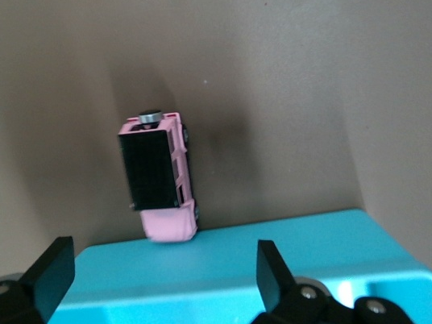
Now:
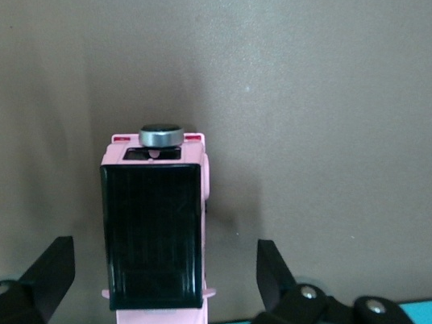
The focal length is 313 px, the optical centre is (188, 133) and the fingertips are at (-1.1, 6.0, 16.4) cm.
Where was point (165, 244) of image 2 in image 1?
[154, 173]
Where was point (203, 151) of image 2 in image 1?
[176, 122]
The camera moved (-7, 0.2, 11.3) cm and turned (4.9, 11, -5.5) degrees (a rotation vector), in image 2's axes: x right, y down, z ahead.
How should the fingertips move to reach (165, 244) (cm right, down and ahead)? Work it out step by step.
Match in image 1: (154, 173)
Lens distortion: small
With the camera's turn undone = (154, 173) rotated by (-4.9, -11, 5.5) degrees = (85, 196)
Disparity in x = 85 − 165 = -80 px
Pixels from centre = 85 − 188 = -103 px
Depth = (focal length × move right − pixels from centre × move ahead) ÷ disparity = (313 × (-7) − (-103) × 11.3) ÷ (-80) = (-2191 − (-1163.9)) ÷ (-80) = -1027.1 ÷ (-80) = 12.8 cm
Right of the camera = (x − centre x) × depth ÷ focal length = (165 − 188) × 12.8 ÷ 313 = -0.9 cm
Down from the camera = (y − centre y) × depth ÷ focal length = (244 − 133) × 12.8 ÷ 313 = 4.5 cm
Offset = (right, down, depth) − fingertips = (-0.9, 4.5, 12.8) − (-1.1, 6.0, 16.4) = (0.2, -1.5, -3.6) cm
Between the fingers? maybe
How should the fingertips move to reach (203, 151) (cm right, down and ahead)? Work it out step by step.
Match in image 1: (176, 122)
Lens distortion: small
With the camera's turn undone = (176, 122) rotated by (-4.9, -11, 5.5) degrees = (114, 145)
Disparity in x = 114 − 203 = -89 px
Pixels from centre = 114 − 188 = -74 px
Depth = (focal length × move right − pixels from centre × move ahead) ÷ disparity = (313 × (-7) − (-74) × 11.3) ÷ (-89) = (-2191 − (-836.2)) ÷ (-89) = -1354.8 ÷ (-89) = 15.2 cm
Right of the camera = (x − centre x) × depth ÷ focal length = (203 − 188) × 15.2 ÷ 313 = 0.7 cm
Down from the camera = (y − centre y) × depth ÷ focal length = (151 − 133) × 15.2 ÷ 313 = 0.9 cm
Offset = (right, down, depth) − fingertips = (0.7, 0.9, 15.2) − (-1.1, 6.0, 16.4) = (1.8, -5.1, -1.2) cm
Between the fingers? no
